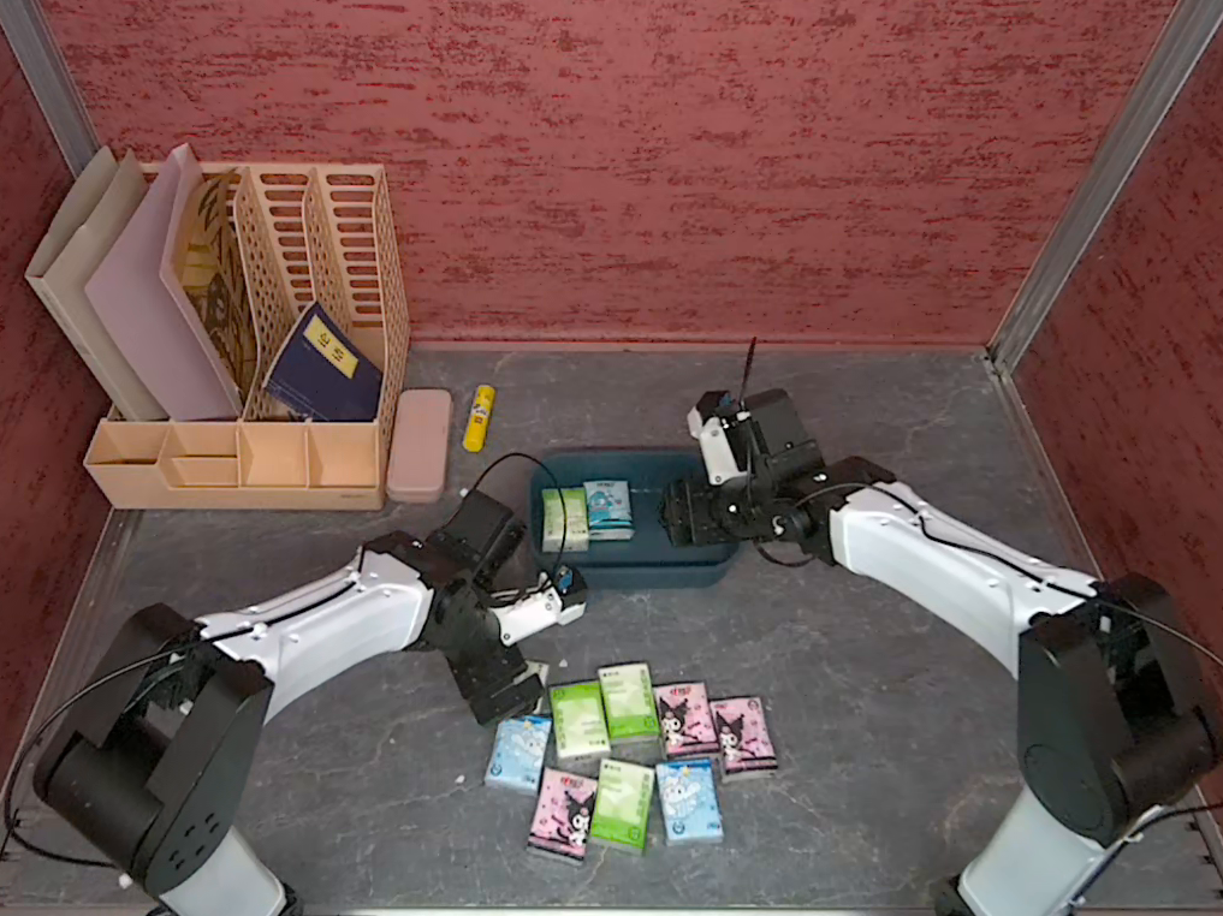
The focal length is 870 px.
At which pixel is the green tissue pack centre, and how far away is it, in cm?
(628, 691), 88.6 cm
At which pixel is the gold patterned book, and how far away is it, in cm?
(215, 275), 103.1 cm
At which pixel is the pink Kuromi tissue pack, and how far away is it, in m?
(688, 727), 0.868 m
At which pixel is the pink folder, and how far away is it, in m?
(168, 357), 0.988 m
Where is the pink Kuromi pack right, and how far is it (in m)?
(742, 726), 0.868 m
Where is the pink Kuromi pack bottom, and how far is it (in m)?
(564, 804), 0.818 m
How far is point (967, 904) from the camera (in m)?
0.659
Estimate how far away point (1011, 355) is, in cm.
125.5
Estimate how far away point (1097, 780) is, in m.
0.471
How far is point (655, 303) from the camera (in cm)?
122.1
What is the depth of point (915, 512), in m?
0.615
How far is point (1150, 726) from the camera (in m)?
0.489
